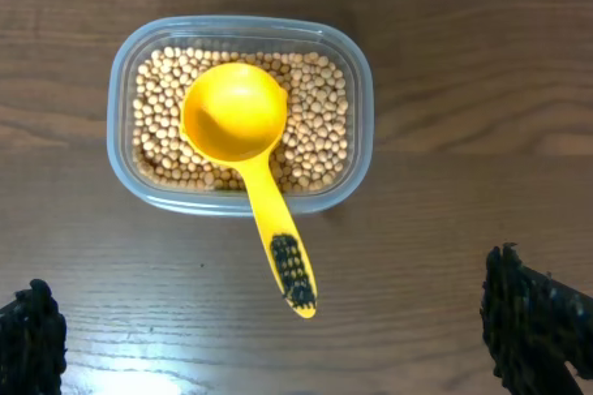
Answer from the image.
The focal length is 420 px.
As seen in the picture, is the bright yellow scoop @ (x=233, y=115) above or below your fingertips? above
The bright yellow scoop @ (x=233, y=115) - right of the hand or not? no
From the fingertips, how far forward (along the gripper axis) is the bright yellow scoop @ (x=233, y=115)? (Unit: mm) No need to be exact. 184 mm
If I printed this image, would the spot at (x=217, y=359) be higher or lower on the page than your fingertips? lower
